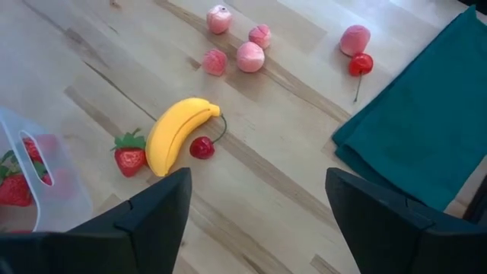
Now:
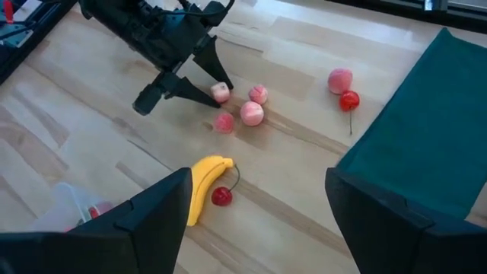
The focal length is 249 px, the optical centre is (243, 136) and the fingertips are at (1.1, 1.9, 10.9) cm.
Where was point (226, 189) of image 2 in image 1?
[208, 141]
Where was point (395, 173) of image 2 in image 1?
[393, 150]
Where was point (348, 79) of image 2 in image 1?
[365, 40]
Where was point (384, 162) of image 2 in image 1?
[385, 137]
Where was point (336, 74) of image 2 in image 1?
[354, 31]
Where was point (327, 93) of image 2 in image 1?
[337, 52]
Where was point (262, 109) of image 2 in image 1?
[263, 55]
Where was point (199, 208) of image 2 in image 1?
[173, 157]
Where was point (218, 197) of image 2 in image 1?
[198, 148]
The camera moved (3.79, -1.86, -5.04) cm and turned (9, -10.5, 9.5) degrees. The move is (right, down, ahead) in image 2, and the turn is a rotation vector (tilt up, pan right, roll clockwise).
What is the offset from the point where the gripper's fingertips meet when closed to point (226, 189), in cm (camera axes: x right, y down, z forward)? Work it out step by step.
Match in image 1: (208, 141)
Lens distortion: small
With the camera's turn undone = (208, 141) rotated by (-9, 10.5, -9.5) degrees = (258, 182)
Disparity in x = 258 - 226 = 32 px
Pixels from centre = 258 - 243 = 15 px
Depth = (focal length * move right - pixels from centre * move ahead) / disparity = (249 * 3.79 - 15 * (-5.04)) / 32 = (943.71 - (-75.6)) / 32 = 1019.31 / 32 = 31.9 cm
Right of the camera = (x - centre x) * depth / focal length = (226 - 243) * 31.9 / 249 = -2.2 cm
Down from the camera = (y - centre y) * depth / focal length = (189 - 136) * 31.9 / 249 = 6.8 cm
From the fingertips = (right, down, depth) - fingertips = (-2.2, 6.8, 31.9) - (1.1, 1.9, 10.9) = (-3.3, 4.9, 21.0) cm
Between the fingers? no
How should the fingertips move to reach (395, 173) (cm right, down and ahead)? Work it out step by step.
Match in image 1: (393, 150)
Lens distortion: small
With the camera's turn undone = (393, 150) rotated by (-9, 10.5, -9.5) degrees = (470, 161)
Disparity in x = 470 - 395 = 75 px
Pixels from centre = 470 - 243 = 227 px
Depth = (focal length * move right - pixels from centre * move ahead) / disparity = (249 * 3.79 - 227 * (-5.04)) / 75 = (943.71 - (-1144.08)) / 75 = 2087.79 / 75 = 27.8 cm
Right of the camera ≈ 17.2 cm
Down from the camera ≈ 4.1 cm
From the fingertips = (right, down, depth) - fingertips = (17.2, 4.1, 27.8) - (1.1, 1.9, 10.9) = (16.1, 2.2, 16.9) cm
Between the fingers? no
